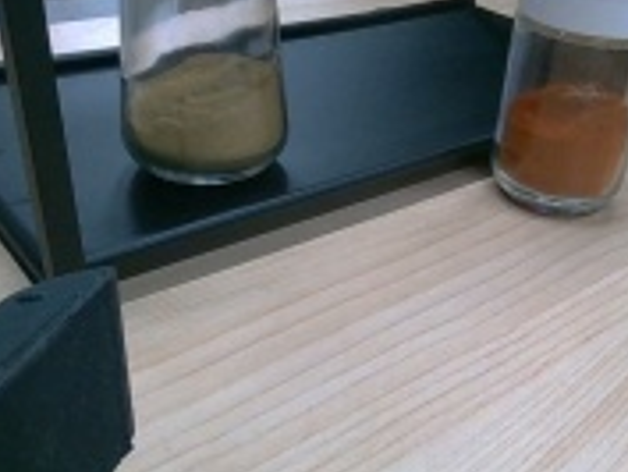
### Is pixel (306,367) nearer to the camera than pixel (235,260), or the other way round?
pixel (306,367)

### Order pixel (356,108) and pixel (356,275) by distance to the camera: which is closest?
pixel (356,275)

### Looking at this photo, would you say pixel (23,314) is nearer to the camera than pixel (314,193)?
Yes.

